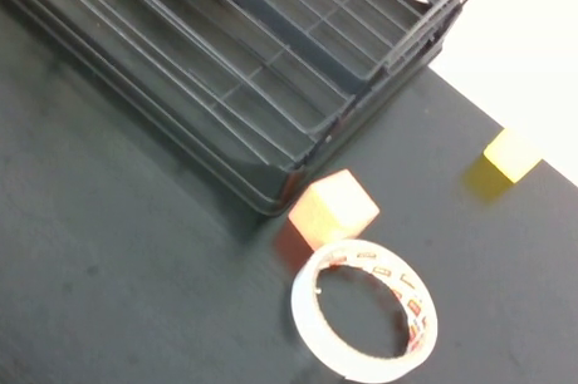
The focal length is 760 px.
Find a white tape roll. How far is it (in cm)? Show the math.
Location: (366, 369)
Opposite edges: (310, 259), (416, 365)
Span in the image = √((416 - 310)² + (365 - 259)²) = 150 px
Physical span ≈ 9.4 cm
Depth = focal length × physical span / span in the image = 760 × 9.4 / 150 = 47.6 cm
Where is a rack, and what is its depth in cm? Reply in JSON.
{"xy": [260, 47], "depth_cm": 59.2}
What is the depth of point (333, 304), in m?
0.500
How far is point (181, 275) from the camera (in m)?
0.468
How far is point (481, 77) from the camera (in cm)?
68.0
